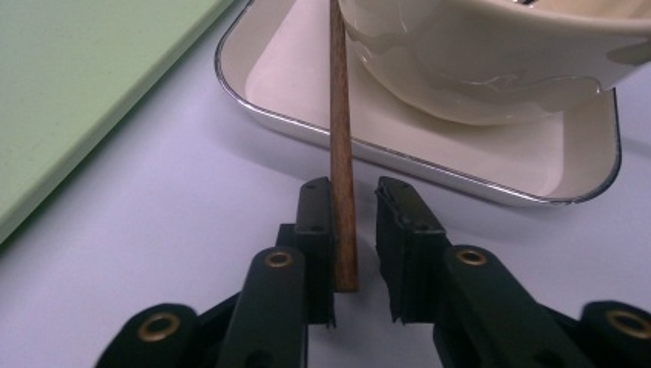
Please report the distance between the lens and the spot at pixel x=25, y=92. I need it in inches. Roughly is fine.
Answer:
About 5in.
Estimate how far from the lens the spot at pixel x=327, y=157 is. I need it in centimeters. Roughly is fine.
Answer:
About 13cm from the camera.
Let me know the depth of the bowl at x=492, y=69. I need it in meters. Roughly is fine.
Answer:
Approximately 0.09m.
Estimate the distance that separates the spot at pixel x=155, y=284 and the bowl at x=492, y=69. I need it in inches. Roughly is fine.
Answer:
I'd say 5in.
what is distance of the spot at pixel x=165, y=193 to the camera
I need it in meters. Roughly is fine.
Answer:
That's 0.12m.
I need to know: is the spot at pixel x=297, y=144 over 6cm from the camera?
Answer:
Yep
